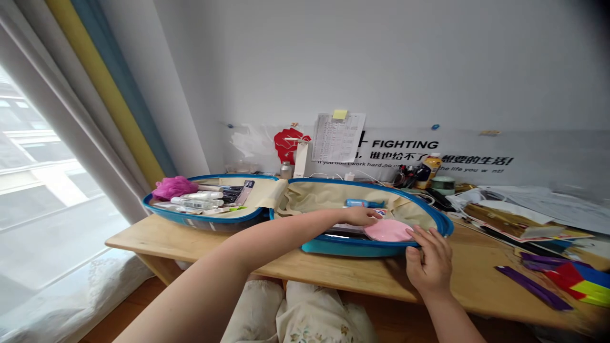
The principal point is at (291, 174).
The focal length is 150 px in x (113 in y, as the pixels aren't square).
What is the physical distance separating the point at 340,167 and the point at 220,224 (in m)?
0.679

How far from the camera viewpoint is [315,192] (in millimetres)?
592

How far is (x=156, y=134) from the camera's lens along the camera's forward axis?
2.160ft

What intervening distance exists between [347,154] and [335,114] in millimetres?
258

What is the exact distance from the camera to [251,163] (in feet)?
2.964

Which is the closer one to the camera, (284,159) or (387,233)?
(387,233)

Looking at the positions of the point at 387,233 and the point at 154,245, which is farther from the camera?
the point at 154,245

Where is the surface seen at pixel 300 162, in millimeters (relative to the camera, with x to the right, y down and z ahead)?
(46, -87, 795)

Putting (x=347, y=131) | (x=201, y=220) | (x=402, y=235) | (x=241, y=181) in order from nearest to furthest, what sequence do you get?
(x=402, y=235)
(x=201, y=220)
(x=241, y=181)
(x=347, y=131)

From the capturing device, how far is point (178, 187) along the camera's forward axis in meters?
0.510

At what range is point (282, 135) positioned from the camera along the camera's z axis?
776mm

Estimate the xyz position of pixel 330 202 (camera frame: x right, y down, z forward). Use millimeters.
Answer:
(150, 143, 577)

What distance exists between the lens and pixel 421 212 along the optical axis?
43.0 cm

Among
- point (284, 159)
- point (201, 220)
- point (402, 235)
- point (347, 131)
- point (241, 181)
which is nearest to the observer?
point (402, 235)

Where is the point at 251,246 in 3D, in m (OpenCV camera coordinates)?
(-0.050, 0.121, 0.191)

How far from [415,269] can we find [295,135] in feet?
2.347

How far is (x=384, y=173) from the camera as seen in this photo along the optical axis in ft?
2.609

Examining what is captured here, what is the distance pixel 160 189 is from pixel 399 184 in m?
0.993

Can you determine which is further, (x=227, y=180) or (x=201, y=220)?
(x=227, y=180)

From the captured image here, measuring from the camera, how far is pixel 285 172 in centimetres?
82.2

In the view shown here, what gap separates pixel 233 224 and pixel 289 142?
1.894 ft

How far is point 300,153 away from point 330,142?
16.9 centimetres

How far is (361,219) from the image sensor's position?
1.050 feet
